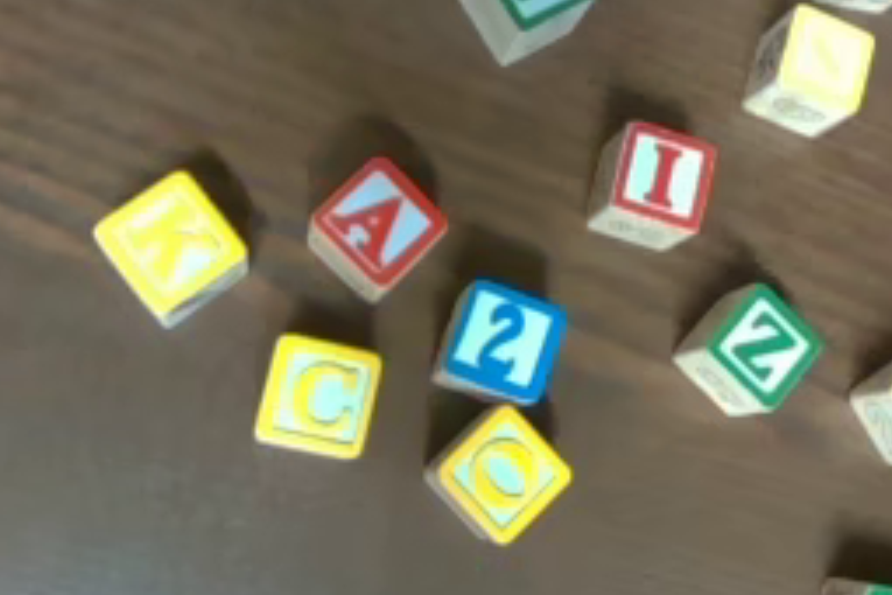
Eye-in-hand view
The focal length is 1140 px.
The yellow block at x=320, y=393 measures 3.0 cm across.
